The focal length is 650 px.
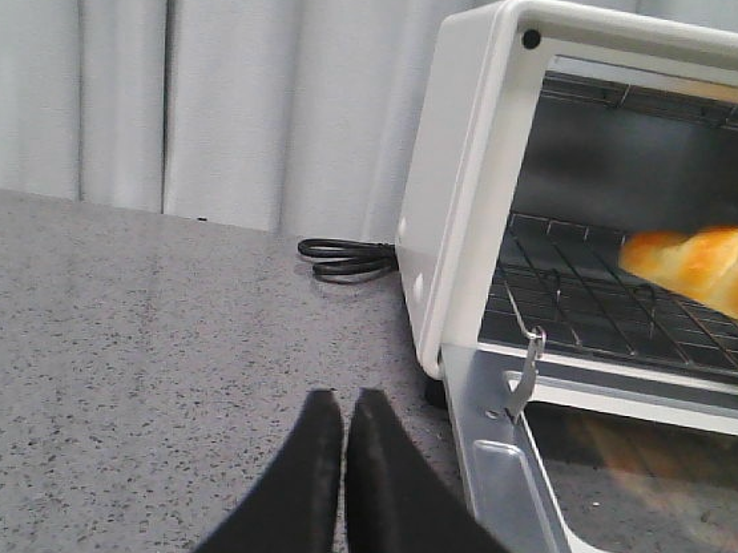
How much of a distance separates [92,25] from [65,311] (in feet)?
0.902

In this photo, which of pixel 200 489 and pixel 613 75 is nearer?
pixel 200 489

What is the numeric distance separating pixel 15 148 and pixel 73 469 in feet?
1.321

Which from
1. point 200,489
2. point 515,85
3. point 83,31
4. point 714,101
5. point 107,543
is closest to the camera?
point 107,543

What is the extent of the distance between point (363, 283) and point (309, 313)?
0.082 meters

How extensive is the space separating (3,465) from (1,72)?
40.9 centimetres

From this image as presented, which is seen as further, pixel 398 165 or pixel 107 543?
pixel 398 165

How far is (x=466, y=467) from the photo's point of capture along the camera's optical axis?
0.773 ft

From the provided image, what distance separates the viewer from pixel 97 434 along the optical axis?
0.277 meters

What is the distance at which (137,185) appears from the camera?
0.569 metres

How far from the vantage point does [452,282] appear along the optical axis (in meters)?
0.306

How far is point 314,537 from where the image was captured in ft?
0.223

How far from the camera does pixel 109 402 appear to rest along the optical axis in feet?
0.982

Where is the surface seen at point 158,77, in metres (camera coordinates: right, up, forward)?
(-0.176, 0.167, 0.537)

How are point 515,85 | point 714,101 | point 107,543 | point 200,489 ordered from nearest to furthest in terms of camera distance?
point 107,543, point 200,489, point 515,85, point 714,101

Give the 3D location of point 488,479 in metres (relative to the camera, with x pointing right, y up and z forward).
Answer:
(0.041, -0.070, 0.231)

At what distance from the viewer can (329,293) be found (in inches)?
18.62

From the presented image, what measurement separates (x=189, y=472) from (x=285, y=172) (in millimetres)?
362

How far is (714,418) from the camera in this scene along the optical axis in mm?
303

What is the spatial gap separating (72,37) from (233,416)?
385 millimetres

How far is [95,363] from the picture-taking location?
0.329 meters

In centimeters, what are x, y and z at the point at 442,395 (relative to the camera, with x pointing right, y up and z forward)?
(3.7, -6.0, 33.6)

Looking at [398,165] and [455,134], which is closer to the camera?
[455,134]
